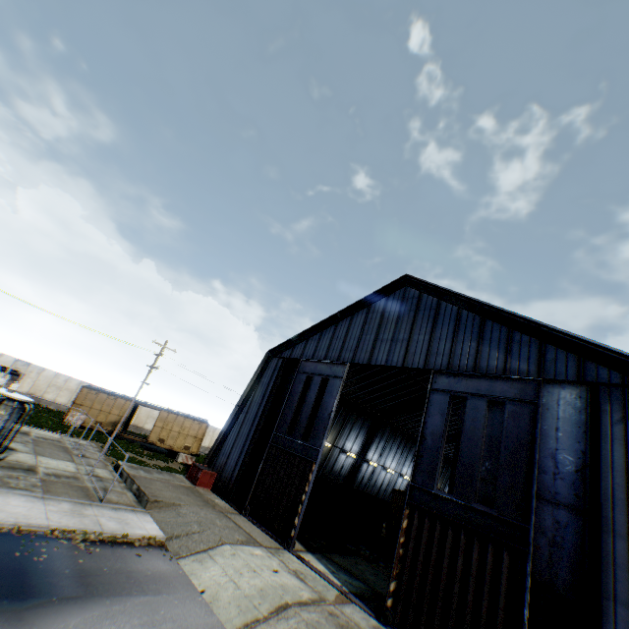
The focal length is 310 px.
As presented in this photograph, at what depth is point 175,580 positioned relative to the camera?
11156mm

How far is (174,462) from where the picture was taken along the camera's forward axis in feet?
102

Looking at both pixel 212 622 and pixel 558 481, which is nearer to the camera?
pixel 212 622

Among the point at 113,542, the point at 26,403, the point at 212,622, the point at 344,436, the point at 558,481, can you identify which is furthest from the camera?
the point at 344,436

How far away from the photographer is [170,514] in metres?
15.9

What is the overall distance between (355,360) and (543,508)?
11.4 m

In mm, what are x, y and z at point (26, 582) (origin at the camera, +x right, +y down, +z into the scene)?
(-7739, 7185, 8438)

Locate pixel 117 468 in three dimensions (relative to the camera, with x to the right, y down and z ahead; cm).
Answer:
(-1282, 1000, 2045)

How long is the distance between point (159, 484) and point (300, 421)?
932 cm

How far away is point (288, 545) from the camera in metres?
16.4

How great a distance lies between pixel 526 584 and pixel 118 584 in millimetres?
12998

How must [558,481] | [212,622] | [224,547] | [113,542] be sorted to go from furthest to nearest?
1. [224,547]
2. [113,542]
3. [558,481]
4. [212,622]

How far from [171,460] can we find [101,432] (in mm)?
7052

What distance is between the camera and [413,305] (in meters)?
19.4

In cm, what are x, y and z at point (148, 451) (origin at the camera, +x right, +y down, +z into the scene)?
(-1671, 1383, 3173)

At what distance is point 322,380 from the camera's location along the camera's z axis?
71.9ft

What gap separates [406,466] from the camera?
42.4 meters

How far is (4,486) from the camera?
12727 millimetres

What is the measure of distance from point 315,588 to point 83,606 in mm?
8556

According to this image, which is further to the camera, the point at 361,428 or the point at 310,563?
the point at 361,428

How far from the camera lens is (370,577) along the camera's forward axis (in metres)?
16.9

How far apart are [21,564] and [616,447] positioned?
18887 mm
